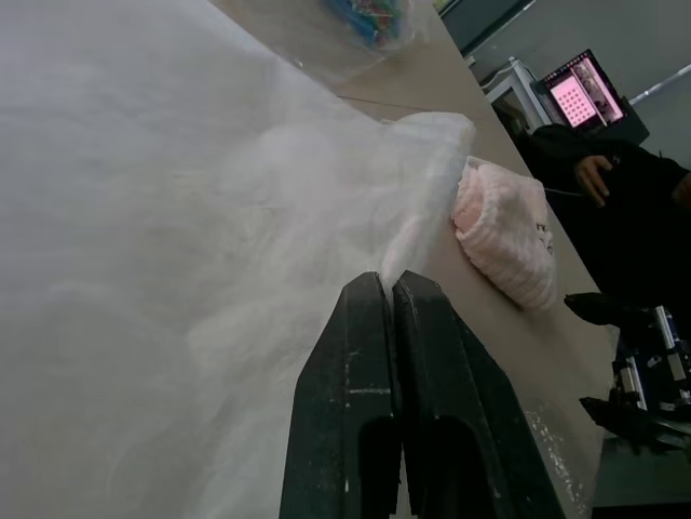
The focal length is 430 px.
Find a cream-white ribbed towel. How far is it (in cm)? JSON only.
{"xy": [500, 210], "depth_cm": 35.8}
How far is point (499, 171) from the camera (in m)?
0.39
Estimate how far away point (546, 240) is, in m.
0.41
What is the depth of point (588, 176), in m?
0.97
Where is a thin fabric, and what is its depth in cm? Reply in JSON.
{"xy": [195, 199], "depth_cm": 14.0}
